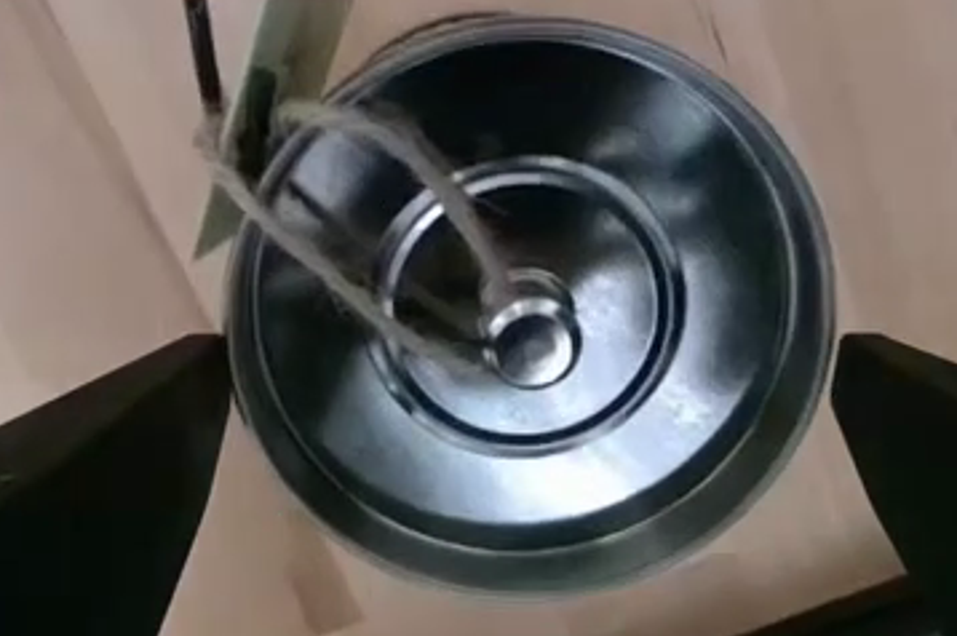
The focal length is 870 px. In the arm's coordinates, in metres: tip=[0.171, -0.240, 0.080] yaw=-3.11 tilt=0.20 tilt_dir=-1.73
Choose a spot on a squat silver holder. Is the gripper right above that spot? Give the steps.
Squat silver holder: at (522, 305)
Spot straight below the gripper: (541, 381)
Offset right in the image ≈ -0.004 m
Offset up in the image ≈ 0.012 m
Image right, in the arm's axes = (cos(yaw), sin(yaw)) = (cos(-3.11), sin(-3.11)) = (-1.000, -0.032)
Image up, in the arm's axes = (-sin(yaw), cos(yaw)) = (0.032, -1.000)
Move = offset right * image right + offset up * image up = -0.004 * (-1.000, -0.032) + 0.012 * (0.032, -1.000) = (0.004, -0.012) m
New position = tip + move = (0.171, -0.240) + (0.004, -0.012) = (0.175, -0.252) m
Distance to move = sqrt(0.004^2 + (-0.012)^2) = 0.013 m
Lined up (within 0.02 m)? 0.013 < 0.02, so yes
